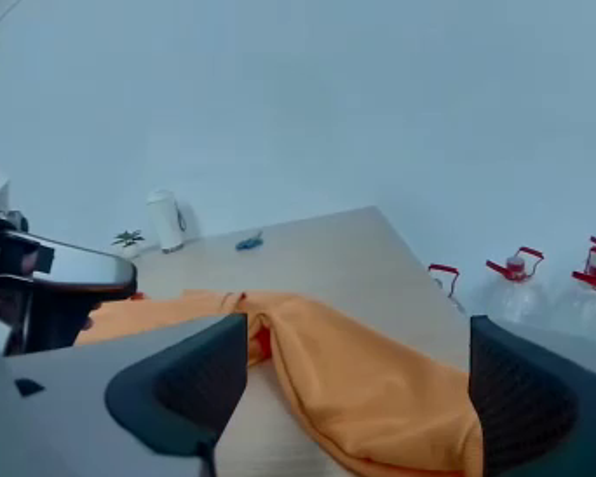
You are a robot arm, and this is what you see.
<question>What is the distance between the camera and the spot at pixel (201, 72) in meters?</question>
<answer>0.747 m</answer>
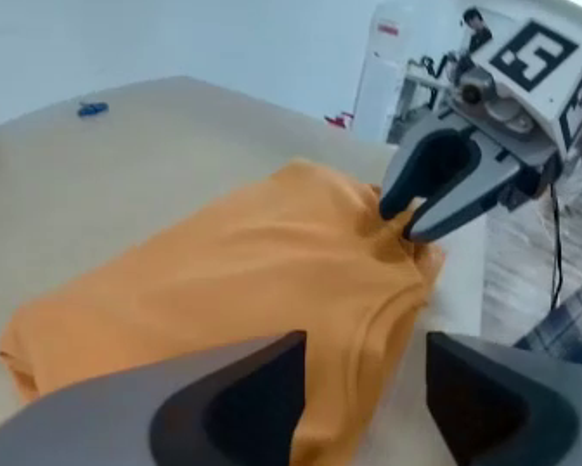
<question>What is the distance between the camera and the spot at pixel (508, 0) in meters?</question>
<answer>2.503 m</answer>
